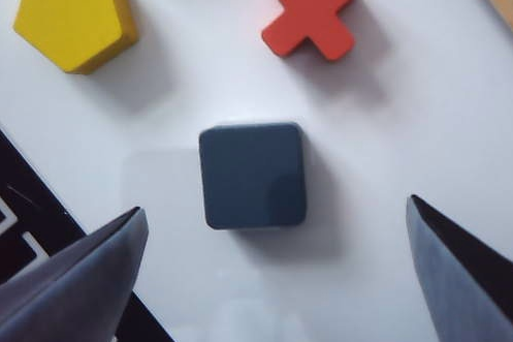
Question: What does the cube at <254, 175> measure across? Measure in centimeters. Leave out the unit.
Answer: 3.3

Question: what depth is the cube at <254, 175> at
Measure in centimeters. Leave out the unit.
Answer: 14.9

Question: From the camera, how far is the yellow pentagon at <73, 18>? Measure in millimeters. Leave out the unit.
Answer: 149

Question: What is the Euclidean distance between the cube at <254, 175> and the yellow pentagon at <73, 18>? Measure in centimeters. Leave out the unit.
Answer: 7.5

